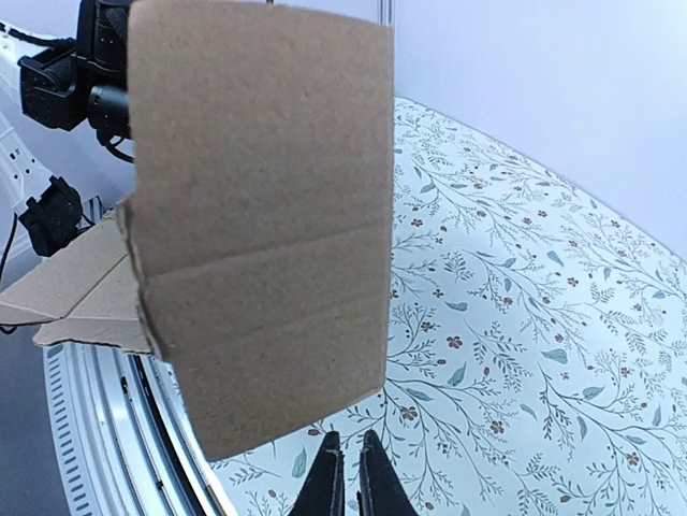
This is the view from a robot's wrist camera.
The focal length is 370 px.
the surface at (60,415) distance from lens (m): 0.305
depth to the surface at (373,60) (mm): 63
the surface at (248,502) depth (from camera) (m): 0.264
